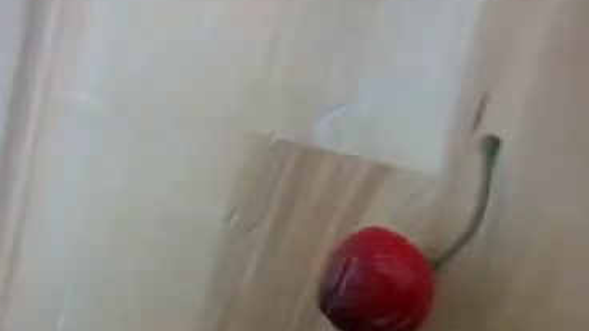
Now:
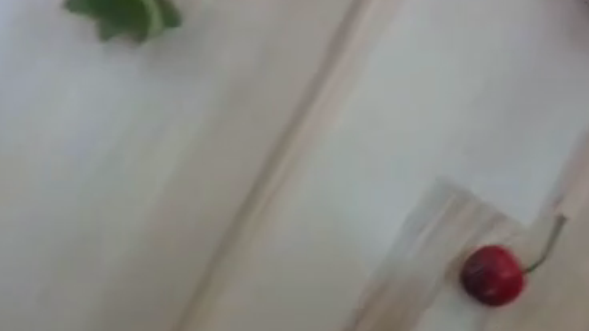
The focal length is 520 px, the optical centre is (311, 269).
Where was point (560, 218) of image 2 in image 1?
[491, 141]
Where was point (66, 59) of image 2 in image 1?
out of view
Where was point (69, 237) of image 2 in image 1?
out of view
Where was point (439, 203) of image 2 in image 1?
[271, 181]
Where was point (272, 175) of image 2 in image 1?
[2, 217]
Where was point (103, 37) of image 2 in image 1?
out of view
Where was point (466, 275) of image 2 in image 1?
[331, 296]
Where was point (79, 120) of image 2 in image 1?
out of view
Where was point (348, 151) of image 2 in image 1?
[101, 143]
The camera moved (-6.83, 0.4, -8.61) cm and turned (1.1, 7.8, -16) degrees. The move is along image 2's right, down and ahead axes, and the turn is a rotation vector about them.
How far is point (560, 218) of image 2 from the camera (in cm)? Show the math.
In image 1: (491, 141)
Lens distortion: small
Corrected for the turn = (491, 141) rotated by (-1.1, -7.8, 16) degrees = (440, 199)
Shift in x = 440 − 560 = -120 px
Pixels from centre = 440 − 311 = 129 px
Depth = (focal length × move right − pixels from centre × move ahead) / shift = (520 × (-6.83) − 129 × (-8.61)) / (-120) = (-3551.6 − (-1110.69)) / (-120) = -2440.91 / (-120) = 20.3 cm
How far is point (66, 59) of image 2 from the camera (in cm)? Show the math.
In image 1: out of view, so can't triangulate
Estimated depth ≈ 19.4 cm
